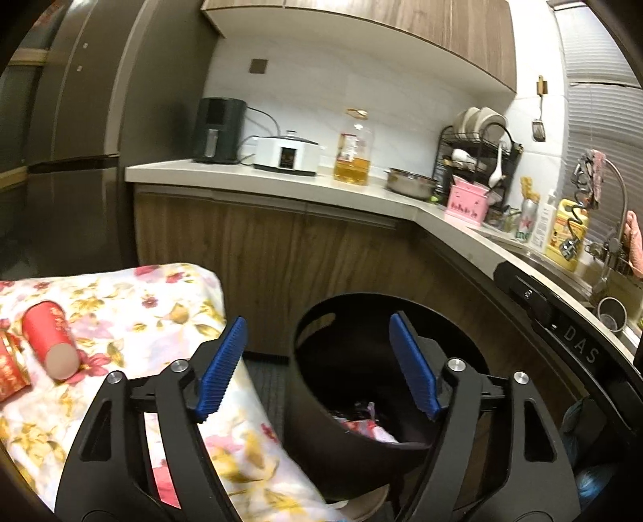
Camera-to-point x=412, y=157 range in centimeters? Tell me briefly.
Its depth is about 119.2 cm.
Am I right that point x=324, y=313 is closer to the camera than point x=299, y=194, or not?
yep
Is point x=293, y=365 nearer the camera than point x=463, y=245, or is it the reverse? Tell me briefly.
Point x=293, y=365 sits closer.
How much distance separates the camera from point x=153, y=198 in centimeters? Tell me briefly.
The depth is 66.6 cm.
